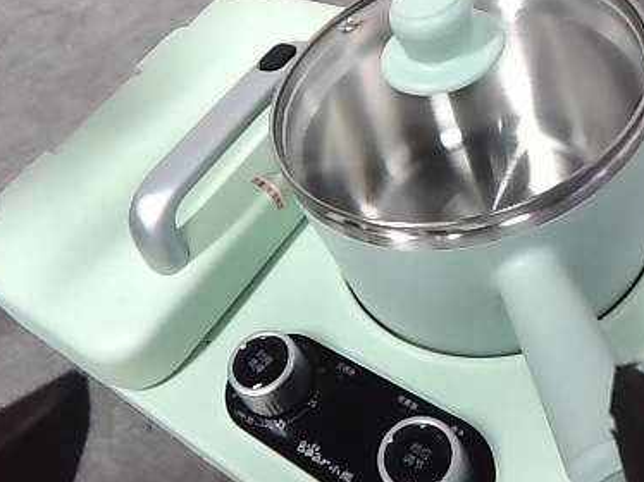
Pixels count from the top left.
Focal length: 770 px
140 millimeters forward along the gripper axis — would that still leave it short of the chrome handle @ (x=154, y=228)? Yes.
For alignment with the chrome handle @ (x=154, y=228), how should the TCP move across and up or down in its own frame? Left 9.1 centimeters, then down 6.7 centimeters.
